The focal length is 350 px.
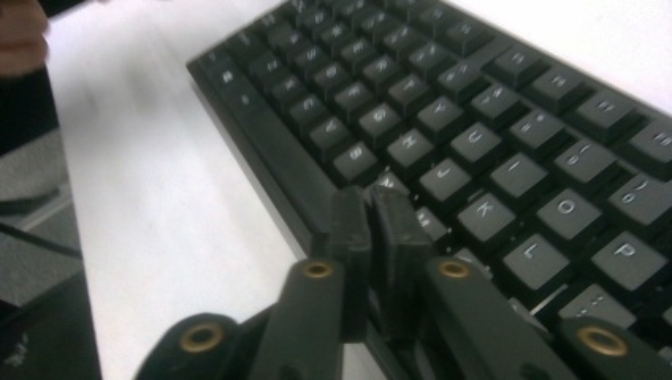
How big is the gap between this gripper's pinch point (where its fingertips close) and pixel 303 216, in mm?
28

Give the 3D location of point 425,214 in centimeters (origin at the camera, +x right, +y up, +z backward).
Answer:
(3.0, -0.8, -11.6)

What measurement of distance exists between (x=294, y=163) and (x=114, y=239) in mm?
98

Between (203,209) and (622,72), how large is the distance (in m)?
0.202

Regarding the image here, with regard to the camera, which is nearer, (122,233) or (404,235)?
(404,235)

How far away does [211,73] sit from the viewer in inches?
7.37

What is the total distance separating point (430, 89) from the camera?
0.469 ft

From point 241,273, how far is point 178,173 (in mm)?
71

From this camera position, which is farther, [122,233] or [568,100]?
[122,233]

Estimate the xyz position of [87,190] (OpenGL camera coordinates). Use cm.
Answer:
(-13.5, 0.0, -18.6)

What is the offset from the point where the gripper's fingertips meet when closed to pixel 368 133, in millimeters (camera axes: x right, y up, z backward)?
(4, 29, -27)

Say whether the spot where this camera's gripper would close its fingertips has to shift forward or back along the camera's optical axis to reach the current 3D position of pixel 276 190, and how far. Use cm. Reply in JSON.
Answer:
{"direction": "forward", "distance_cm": 3.0}

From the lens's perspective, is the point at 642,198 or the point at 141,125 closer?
the point at 642,198

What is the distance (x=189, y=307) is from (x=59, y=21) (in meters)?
0.310

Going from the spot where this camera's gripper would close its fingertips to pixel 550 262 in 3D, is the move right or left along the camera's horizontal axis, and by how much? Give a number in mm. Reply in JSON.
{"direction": "right", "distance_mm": 53}

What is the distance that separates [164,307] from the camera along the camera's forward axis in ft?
0.463

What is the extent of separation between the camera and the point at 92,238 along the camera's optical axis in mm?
168

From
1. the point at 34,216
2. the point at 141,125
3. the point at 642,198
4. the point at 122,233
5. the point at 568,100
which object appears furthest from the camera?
the point at 34,216

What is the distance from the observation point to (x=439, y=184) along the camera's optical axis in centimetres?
12.0

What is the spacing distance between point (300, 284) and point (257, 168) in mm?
96

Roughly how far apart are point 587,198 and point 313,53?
133 millimetres

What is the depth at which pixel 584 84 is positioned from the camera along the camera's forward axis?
127 mm

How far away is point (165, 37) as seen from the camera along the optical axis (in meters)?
0.251

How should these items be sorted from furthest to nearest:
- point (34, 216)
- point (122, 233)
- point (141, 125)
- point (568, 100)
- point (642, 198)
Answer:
point (34, 216), point (141, 125), point (122, 233), point (568, 100), point (642, 198)

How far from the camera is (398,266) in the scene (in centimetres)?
7.2

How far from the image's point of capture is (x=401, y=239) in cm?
7.2

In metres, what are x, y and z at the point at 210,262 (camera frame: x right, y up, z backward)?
(-0.054, -0.031, -0.148)
